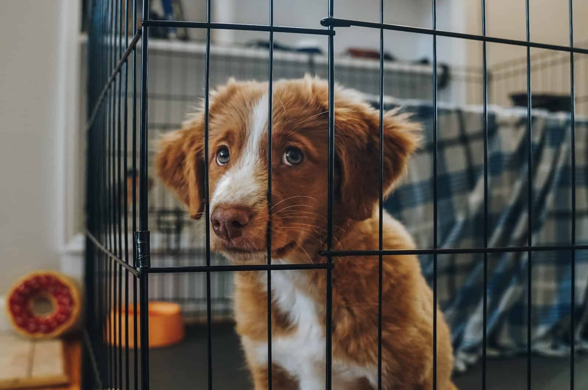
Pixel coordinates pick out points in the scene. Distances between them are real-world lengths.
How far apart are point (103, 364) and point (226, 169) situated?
0.75 metres

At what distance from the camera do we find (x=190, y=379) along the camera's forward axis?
1.48 metres

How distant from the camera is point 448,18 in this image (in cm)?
299

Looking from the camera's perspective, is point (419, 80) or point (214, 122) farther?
point (419, 80)

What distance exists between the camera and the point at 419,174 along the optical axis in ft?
5.99

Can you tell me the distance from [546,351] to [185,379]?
1.22 m

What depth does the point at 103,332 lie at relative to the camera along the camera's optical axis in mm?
1392

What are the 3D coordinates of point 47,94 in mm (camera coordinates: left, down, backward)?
(1046, -425, -2213)

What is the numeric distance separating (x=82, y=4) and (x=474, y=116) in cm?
172

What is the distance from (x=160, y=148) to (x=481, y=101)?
2.47 m

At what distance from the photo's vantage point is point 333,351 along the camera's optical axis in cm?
86

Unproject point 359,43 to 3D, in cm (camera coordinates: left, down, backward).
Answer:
(-39, -89, -309)

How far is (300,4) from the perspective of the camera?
290 centimetres

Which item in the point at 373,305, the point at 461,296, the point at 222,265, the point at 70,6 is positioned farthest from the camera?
the point at 70,6

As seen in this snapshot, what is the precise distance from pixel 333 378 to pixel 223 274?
4.87ft

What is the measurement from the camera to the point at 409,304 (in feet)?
2.92

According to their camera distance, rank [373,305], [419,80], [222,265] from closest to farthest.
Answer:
[222,265], [373,305], [419,80]

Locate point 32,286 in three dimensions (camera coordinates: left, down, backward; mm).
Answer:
(1038, 363, -2072)

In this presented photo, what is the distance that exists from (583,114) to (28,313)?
10.6 ft

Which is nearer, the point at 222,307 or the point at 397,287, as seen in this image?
the point at 397,287

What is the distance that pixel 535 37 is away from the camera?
10.7 feet

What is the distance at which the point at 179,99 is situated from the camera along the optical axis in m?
2.44

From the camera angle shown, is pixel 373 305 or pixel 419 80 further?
pixel 419 80
